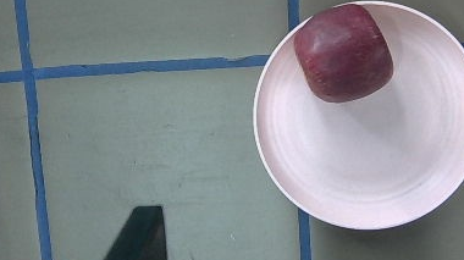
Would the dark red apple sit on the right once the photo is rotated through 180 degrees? no
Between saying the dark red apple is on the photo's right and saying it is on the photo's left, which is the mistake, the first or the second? the second
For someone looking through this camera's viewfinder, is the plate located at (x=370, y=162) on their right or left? right
